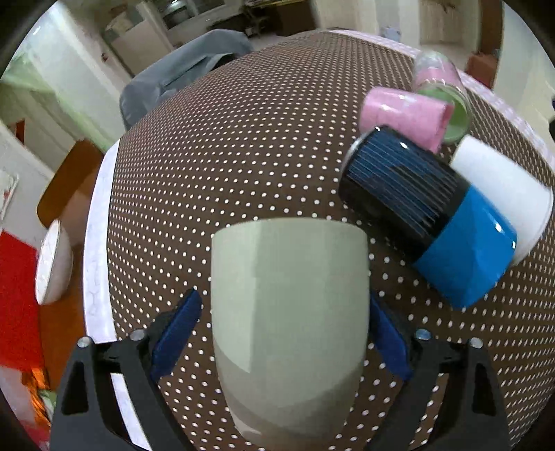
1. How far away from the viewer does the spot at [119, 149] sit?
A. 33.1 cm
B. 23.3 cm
A
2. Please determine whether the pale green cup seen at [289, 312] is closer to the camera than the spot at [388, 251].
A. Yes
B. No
A
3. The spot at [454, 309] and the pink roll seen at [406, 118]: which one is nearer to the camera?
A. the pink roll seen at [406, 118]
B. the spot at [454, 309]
B
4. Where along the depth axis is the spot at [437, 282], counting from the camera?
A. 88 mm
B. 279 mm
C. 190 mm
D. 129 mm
A
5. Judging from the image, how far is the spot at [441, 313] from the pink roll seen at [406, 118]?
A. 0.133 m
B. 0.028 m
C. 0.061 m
A
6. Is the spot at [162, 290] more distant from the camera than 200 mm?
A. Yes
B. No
B
